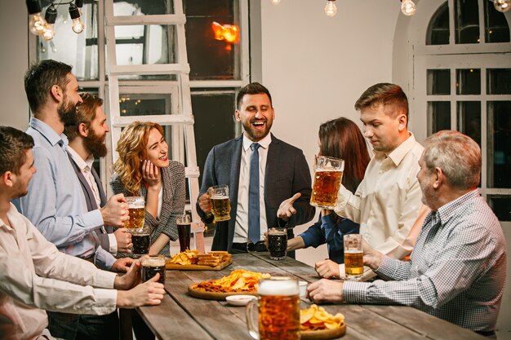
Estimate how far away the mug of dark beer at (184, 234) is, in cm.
388.7
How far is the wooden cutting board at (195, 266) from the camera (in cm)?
351.0
